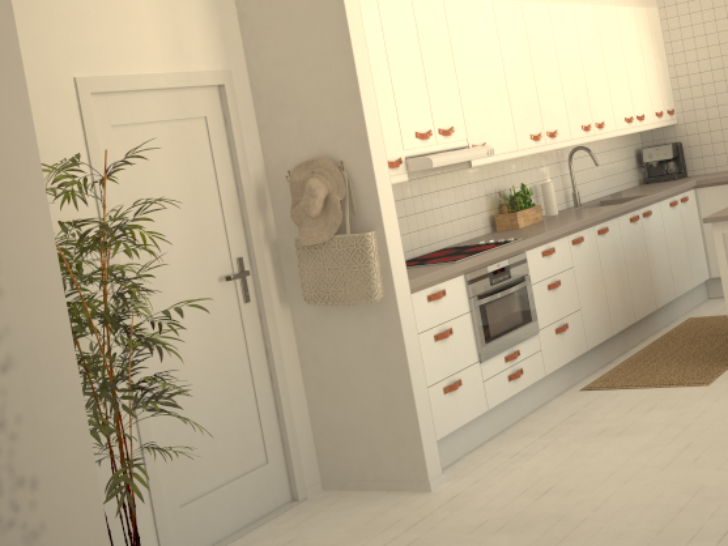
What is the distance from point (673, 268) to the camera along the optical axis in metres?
8.27

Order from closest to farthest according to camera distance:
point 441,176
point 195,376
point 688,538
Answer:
point 688,538 → point 195,376 → point 441,176

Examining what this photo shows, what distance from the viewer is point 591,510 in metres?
4.64

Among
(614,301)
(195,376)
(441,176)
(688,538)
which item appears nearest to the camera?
(688,538)

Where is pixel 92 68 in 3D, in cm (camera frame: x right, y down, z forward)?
(-110, -82, 463)

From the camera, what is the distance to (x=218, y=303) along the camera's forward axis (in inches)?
204

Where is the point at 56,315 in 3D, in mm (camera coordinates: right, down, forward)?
(-571, 78, 2171)

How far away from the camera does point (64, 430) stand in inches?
85.3

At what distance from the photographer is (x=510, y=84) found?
694 centimetres

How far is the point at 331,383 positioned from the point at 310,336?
24cm

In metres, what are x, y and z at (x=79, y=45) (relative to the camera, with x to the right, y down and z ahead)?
(-1.14, -0.91, 4.58)

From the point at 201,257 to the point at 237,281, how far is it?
0.80 feet

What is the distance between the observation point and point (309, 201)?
521 cm

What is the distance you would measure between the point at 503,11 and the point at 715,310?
2.93 metres

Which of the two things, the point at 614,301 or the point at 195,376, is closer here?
the point at 195,376

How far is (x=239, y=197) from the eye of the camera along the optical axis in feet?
17.5

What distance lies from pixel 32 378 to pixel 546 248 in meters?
4.80

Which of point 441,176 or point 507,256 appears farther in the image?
point 441,176

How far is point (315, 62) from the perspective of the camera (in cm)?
521

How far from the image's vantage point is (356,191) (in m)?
5.21

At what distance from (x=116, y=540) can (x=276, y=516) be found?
0.95 metres

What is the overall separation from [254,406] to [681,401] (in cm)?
226

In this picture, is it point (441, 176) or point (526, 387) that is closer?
point (526, 387)
